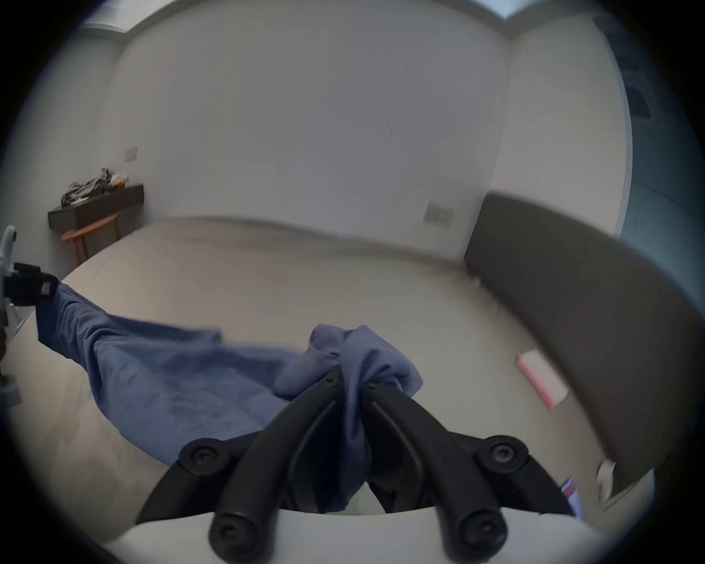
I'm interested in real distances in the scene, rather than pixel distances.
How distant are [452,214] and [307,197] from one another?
834mm

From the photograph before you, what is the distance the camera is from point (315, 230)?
3.716 ft

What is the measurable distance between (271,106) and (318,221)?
0.707 metres

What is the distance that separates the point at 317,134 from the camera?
879 mm

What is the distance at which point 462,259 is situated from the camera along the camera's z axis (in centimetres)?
122.9

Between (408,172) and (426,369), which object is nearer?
(426,369)

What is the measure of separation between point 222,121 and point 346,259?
1.059m

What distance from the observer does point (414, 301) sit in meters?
0.695

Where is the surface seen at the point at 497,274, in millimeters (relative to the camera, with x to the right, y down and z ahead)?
(725, -39, 880)

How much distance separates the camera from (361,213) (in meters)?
1.096

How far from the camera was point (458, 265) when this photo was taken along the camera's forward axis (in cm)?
119.0

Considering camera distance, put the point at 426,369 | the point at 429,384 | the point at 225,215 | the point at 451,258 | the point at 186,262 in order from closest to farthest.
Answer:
the point at 429,384
the point at 426,369
the point at 186,262
the point at 225,215
the point at 451,258

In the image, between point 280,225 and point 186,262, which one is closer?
point 186,262

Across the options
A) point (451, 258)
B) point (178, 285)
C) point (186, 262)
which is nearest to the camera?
point (178, 285)

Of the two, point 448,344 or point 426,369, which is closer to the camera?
point 426,369

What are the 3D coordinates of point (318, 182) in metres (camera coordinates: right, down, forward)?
(-0.173, -0.523, 1.004)

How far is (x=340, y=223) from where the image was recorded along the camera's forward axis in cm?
111.9

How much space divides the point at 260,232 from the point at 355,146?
65.2cm

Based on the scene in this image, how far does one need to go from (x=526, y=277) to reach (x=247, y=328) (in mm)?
1025

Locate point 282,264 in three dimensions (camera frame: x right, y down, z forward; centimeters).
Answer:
(-25.4, -6.8, 74.0)

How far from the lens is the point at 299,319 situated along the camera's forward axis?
0.504 m

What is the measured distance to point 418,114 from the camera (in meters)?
0.826

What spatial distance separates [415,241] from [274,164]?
0.900m
